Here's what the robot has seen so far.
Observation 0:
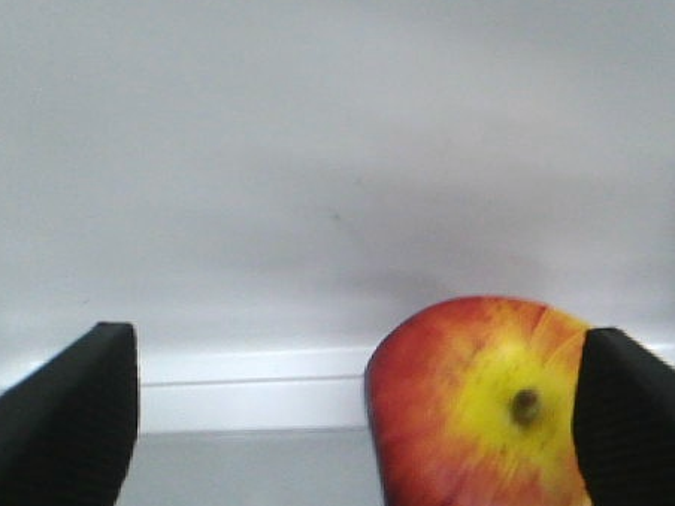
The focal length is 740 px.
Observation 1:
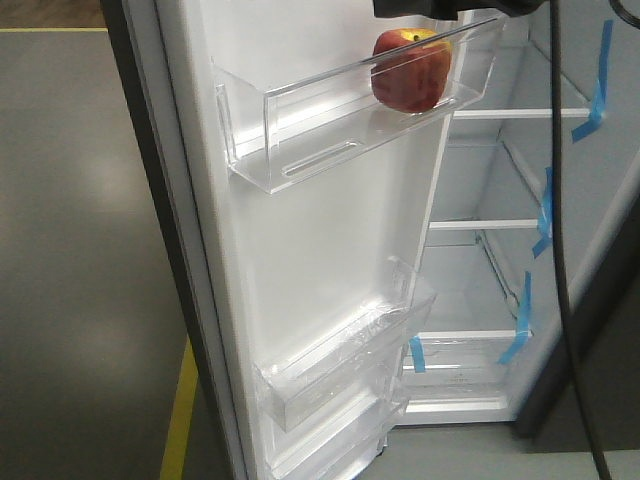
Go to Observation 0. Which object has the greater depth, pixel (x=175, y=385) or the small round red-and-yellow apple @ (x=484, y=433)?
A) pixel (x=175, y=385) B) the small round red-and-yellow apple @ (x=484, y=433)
A)
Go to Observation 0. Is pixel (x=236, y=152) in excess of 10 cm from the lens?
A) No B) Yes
B)
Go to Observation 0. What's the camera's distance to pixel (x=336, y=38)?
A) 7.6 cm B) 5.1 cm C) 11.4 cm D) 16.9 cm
D)
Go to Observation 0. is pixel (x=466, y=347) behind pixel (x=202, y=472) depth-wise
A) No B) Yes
A)
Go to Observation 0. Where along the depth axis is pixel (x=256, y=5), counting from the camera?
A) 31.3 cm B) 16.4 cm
B)
